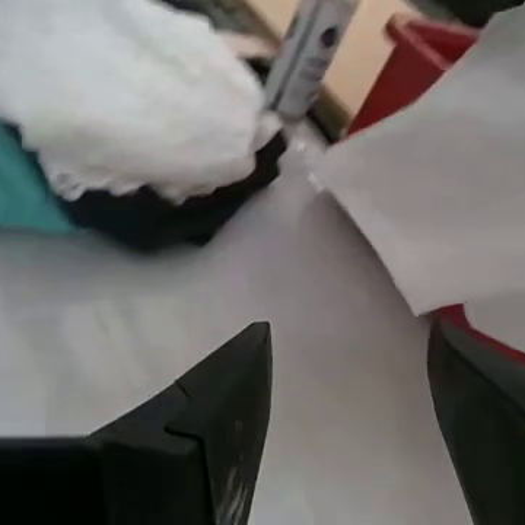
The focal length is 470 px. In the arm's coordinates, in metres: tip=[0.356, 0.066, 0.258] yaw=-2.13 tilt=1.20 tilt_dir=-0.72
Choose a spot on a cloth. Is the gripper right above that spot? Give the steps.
Cloth: pixel (2, 196)
Spot straight below the gripper: below the picture
Gap right in the picture ≈ -0.186 m
Gap up in the picture ≈ 0.237 m
Picture right, in the arm's axes = (cos(yaw), sin(yaw)) = (cos(-2.13), sin(-2.13)) = (-0.531, -0.848)
Picture up, in the arm's axes = (-sin(yaw), cos(yaw)) = (0.848, -0.531)
Move = gap right × picture right + gap up × picture up = -0.186 × (-0.531, -0.848) + 0.237 × (0.848, -0.531) = (0.300, 0.032) m
New position = tip + move = (0.356, 0.066) + (0.300, 0.032) = (0.656, 0.098) m
Distance to move = √(0.300² + 0.032²) = 0.302 m
Lined up (within 0.02 m)? 0.302 ≥ 0.02, so no
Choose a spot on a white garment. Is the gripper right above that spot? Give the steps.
White garment: pixel (124, 89)
Spot straight below the gripper: below the picture
Gap right in the picture ≈ -0.120 m
Gap up in the picture ≈ 0.303 m
Picture right, in the arm's axes = (cos(yaw), sin(yaw)) = (cos(-2.13), sin(-2.13)) = (-0.531, -0.848)
Picture up, in the arm's axes = (-sin(yaw), cos(yaw)) = (0.848, -0.531)
Move = gap right × picture right + gap up × picture up = -0.120 × (-0.531, -0.848) + 0.303 × (0.848, -0.531) = (0.321, -0.059) m
New position = tip + move = (0.356, 0.066) + (0.321, -0.059) = (0.677, 0.007) m
Distance to move = √(0.321² + (-0.059)²) = 0.326 m
Lined up (within 0.02 m)? 0.326 ≥ 0.02, so no
